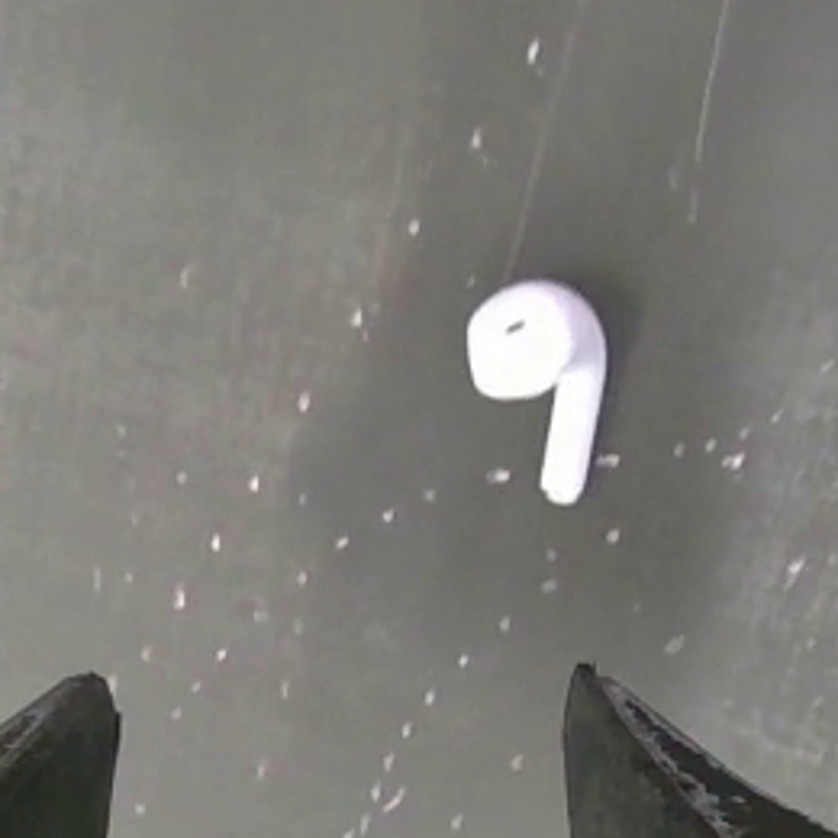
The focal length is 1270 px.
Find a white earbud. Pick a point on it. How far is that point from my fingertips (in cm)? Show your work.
Where the fingertips would meet: pixel (338, 701), depth ≈ 14.9 cm
White earbud: pixel (539, 343), depth ≈ 16.6 cm
Forward = object depth − fingertip depth = 16.6 − 14.9 = 1.7 cm
Right of the fingertips ≈ 2.6 cm
Down from the fingertips ≈ -4.5 cm
Straight-line distance = √(forward² + right² + down²) = √(1.7² + 2.6² + (-4.5)²) = 5.5 cm
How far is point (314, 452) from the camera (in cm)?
19.1
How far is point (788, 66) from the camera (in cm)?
16.2
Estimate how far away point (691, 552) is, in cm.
18.3
